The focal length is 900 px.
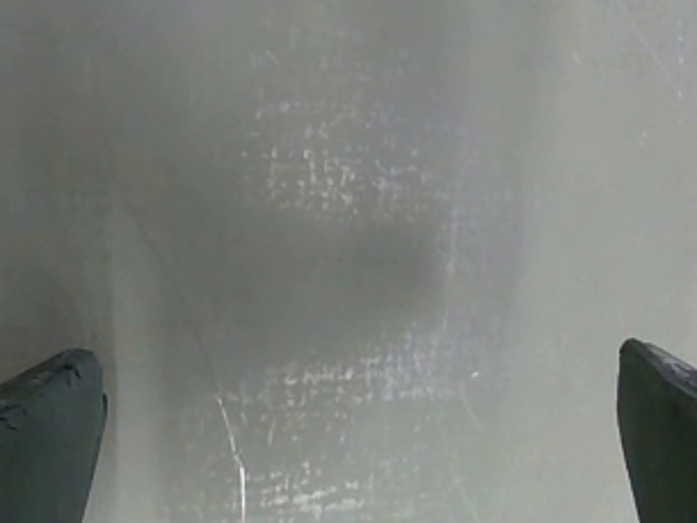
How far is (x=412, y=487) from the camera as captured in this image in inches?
7.28

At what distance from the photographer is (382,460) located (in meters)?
0.181

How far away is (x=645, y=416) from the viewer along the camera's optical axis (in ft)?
0.436

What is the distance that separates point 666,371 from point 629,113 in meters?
0.076

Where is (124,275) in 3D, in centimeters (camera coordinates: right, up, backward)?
(-3.8, -0.2, -15.0)

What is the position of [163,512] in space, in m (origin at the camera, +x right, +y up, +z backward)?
(-0.034, -0.046, -0.164)

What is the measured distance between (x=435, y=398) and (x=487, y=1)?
79 millimetres

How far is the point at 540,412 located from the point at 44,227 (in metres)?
0.111

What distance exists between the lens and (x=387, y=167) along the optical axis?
0.544 ft

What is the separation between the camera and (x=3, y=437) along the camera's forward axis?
110 mm

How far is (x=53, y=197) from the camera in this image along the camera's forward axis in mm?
143

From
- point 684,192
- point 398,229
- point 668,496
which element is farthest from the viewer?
point 684,192

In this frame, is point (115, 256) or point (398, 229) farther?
point (398, 229)

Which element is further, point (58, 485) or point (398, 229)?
point (398, 229)

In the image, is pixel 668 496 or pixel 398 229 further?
pixel 398 229

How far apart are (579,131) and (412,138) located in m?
0.038

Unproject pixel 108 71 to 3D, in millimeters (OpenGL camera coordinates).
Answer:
(-38, 30, -142)

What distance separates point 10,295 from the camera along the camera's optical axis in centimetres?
14.4

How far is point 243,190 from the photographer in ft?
0.511

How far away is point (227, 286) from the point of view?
159mm

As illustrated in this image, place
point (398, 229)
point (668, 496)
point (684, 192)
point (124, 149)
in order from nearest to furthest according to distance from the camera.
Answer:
point (668, 496), point (124, 149), point (398, 229), point (684, 192)

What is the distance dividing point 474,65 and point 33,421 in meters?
0.101
